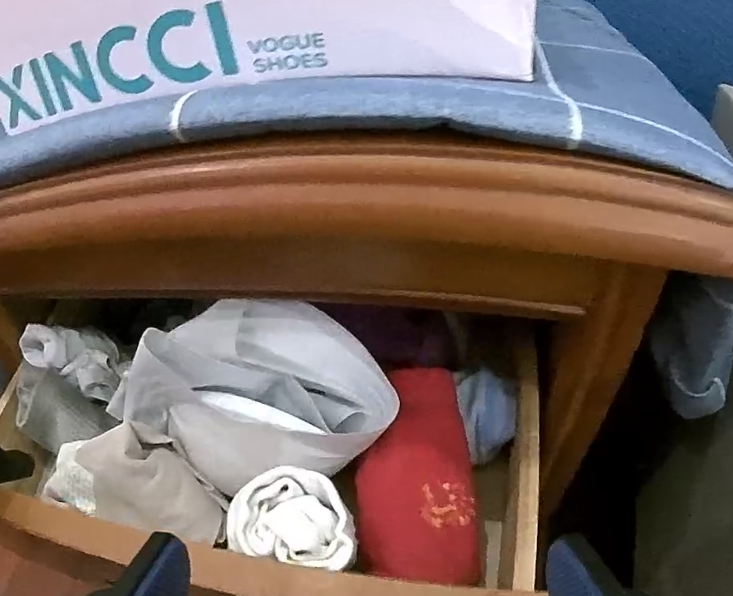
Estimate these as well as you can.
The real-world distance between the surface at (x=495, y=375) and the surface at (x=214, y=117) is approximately 8.0 inches.
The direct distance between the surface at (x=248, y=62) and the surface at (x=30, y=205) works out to 4.4 inches.
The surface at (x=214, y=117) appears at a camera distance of 6.2 inches.
